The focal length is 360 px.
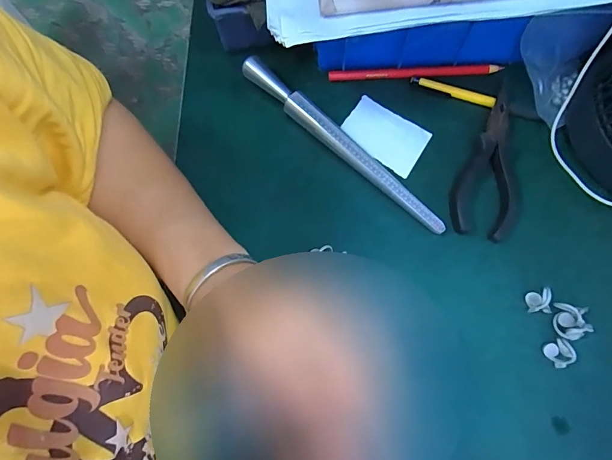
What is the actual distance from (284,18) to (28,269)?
0.235 meters

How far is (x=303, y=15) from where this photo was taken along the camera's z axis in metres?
0.274

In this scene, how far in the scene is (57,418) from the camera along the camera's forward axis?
0.159m

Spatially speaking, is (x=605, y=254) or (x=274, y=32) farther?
(x=605, y=254)

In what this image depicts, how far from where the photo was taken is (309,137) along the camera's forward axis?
34.4 cm

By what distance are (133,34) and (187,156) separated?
4.242ft

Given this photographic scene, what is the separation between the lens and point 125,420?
0.184 metres

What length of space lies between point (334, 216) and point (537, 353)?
0.196 m

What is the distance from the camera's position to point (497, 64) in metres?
0.356

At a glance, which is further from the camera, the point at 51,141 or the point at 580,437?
the point at 580,437

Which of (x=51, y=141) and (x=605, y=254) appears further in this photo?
(x=605, y=254)

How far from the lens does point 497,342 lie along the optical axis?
0.297 meters

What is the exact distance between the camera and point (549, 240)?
316mm

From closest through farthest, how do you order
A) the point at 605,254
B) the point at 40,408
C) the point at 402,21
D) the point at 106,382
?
the point at 40,408, the point at 106,382, the point at 402,21, the point at 605,254

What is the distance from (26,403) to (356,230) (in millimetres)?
243

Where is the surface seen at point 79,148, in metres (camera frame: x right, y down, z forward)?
(-0.129, -0.047, 0.208)

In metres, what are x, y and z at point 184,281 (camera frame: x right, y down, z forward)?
(-0.074, 0.031, 0.223)

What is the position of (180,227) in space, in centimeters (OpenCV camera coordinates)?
(-8.0, -0.1, 23.3)

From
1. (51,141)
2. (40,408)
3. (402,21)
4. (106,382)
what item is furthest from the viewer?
(402,21)

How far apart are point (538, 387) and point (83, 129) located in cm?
37.1

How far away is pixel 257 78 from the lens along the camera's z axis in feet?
1.152

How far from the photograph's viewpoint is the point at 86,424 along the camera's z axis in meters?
0.169

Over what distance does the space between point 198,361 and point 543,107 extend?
0.369m
